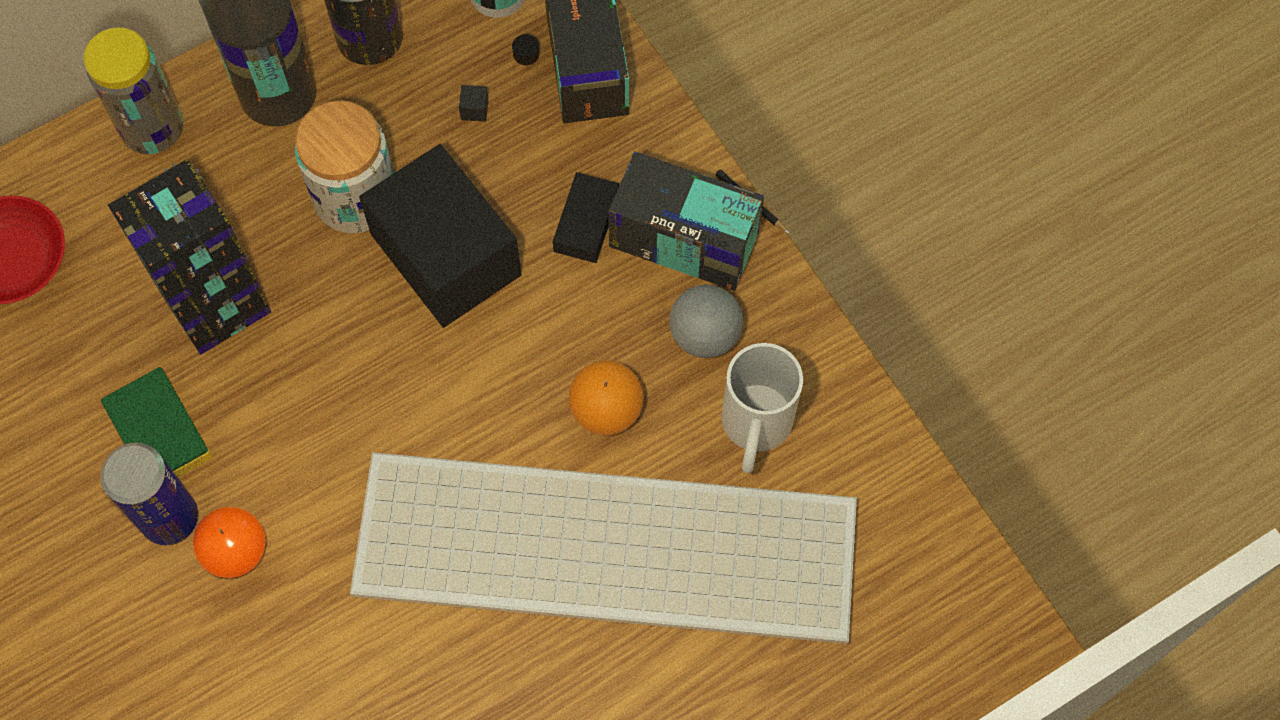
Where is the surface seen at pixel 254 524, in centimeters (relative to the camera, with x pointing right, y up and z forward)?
(-33.3, -14.2, 158.6)

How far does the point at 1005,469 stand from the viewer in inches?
90.97

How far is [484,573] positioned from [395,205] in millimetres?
340

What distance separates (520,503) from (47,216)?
527 mm

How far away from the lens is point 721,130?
8.150 feet

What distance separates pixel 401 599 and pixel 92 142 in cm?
55.3

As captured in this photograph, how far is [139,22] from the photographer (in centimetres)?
219.0

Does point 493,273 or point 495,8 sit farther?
point 495,8

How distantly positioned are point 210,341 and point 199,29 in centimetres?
72.4

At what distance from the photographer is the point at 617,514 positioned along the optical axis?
1.62 meters

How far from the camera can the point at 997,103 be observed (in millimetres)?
2501

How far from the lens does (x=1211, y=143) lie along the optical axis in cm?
248.0

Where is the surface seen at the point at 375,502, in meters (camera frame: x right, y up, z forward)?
(-0.234, -0.126, 1.624)

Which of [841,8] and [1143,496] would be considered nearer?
[1143,496]

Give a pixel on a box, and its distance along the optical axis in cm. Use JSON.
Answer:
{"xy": [684, 220], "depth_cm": 165.4}

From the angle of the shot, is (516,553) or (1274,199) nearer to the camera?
(516,553)

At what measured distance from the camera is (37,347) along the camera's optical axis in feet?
5.55

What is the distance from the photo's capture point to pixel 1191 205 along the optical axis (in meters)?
2.45
